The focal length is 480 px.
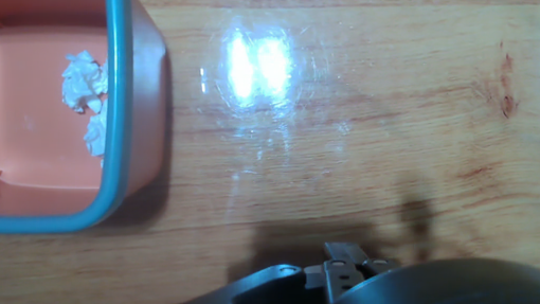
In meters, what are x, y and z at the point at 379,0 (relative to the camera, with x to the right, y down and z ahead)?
(0.090, -0.124, 0.394)

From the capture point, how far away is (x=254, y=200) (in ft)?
1.308

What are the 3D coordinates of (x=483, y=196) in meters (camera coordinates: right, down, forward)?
(0.175, 0.036, 0.400)

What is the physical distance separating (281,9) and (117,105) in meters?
0.193

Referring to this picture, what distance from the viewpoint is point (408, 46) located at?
0.395 meters

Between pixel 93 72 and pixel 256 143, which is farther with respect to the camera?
pixel 256 143

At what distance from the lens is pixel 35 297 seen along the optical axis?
0.399 m

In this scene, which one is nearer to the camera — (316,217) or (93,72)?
(93,72)

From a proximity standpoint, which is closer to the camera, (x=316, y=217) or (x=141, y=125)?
(x=141, y=125)

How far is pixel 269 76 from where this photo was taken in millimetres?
395

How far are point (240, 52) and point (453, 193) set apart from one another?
21.0 cm

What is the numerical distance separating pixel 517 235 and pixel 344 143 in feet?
0.526

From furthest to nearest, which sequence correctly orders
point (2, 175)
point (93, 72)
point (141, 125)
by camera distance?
point (2, 175) > point (93, 72) > point (141, 125)

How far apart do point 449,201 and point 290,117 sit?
14.8 cm

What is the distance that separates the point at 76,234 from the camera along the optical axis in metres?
0.398

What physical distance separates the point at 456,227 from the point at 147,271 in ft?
0.848

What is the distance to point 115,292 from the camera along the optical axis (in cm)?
39.9

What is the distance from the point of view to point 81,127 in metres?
0.389

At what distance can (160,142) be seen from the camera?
1.248 feet

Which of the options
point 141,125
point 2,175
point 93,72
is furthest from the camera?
point 2,175

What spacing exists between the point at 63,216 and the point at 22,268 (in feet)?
0.615

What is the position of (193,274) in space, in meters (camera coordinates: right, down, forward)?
(-0.064, 0.102, 0.400)

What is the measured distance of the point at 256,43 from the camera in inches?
15.52
